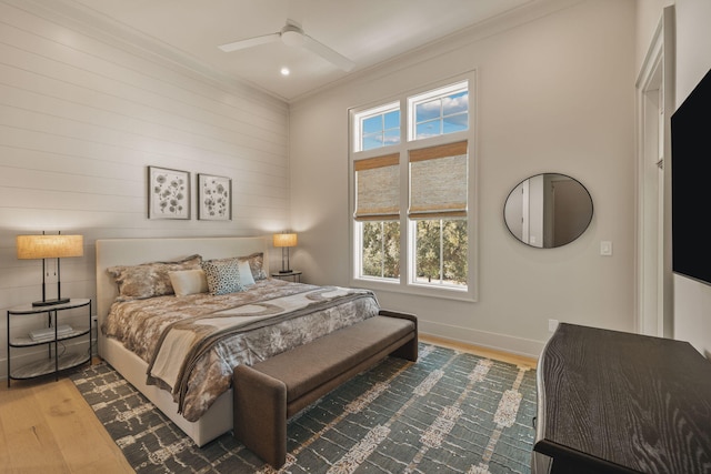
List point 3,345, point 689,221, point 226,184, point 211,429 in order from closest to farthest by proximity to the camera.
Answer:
point 689,221, point 211,429, point 3,345, point 226,184

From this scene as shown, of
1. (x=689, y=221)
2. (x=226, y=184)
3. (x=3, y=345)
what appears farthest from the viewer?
(x=226, y=184)

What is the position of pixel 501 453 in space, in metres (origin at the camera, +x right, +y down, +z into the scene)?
(0.86, 1.27, 1.86)

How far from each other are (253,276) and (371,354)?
2239 mm

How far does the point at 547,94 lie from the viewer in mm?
3088

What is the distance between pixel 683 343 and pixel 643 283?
1.36m

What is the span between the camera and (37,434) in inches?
80.7

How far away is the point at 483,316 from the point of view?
11.4 ft

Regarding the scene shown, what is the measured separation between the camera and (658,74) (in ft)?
7.14

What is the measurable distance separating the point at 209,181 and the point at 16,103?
6.03ft

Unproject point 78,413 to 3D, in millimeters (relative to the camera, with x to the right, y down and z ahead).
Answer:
(-1977, 1260, 2264)

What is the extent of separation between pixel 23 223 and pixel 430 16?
436cm

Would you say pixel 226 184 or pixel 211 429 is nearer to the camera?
pixel 211 429

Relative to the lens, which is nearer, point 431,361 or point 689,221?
point 689,221

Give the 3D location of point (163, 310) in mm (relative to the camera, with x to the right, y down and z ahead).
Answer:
(-1648, 631, 2730)

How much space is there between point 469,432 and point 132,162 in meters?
4.18

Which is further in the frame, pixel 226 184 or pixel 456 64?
pixel 226 184

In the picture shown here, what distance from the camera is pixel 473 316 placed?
139 inches

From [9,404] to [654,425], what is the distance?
3815 mm

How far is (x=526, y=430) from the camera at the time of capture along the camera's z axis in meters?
2.07

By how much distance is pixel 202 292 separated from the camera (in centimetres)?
350

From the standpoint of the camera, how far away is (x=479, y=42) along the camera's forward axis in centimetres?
345

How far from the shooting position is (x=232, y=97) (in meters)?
4.55
